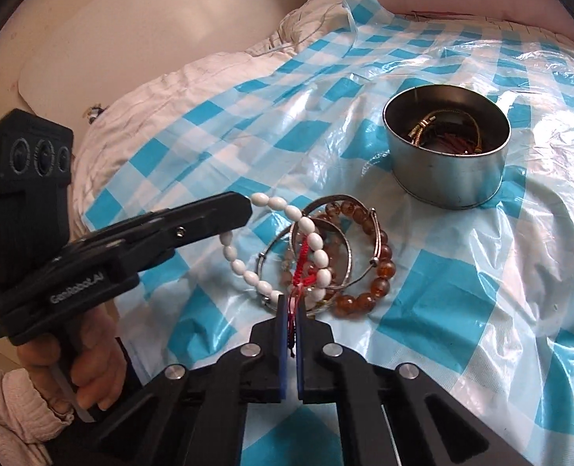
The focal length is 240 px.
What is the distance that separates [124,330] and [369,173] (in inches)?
10.66

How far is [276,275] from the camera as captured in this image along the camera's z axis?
15.5cm

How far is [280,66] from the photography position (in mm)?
433

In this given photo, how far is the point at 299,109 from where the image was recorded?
31.1 centimetres

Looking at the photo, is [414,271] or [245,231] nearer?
[414,271]

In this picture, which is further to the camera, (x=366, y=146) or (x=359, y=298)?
(x=366, y=146)

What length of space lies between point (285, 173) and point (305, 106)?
140 mm

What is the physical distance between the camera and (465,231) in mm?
120

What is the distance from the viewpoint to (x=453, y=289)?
0.10 meters

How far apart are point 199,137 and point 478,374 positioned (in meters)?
0.39

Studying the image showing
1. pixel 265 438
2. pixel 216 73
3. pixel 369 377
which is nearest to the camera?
pixel 369 377

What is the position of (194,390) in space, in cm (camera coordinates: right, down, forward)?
(-3.0, 4.9, 6.0)

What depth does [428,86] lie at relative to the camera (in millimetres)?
151

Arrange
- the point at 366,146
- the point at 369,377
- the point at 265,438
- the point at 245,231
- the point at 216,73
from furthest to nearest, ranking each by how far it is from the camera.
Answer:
the point at 216,73 > the point at 366,146 > the point at 245,231 > the point at 265,438 > the point at 369,377

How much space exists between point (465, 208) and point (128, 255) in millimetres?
190

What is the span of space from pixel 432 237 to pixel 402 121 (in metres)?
0.10

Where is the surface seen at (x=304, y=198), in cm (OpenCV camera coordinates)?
(1.5, -2.9, 20.0)

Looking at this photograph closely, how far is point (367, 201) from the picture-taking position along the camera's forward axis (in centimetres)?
17.3

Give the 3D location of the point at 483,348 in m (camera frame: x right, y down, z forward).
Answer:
(0.091, 0.052, 0.074)

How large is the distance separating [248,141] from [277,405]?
0.29 metres

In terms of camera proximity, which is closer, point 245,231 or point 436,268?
point 436,268

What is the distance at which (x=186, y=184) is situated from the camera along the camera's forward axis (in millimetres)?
275

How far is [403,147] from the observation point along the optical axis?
5.29 inches
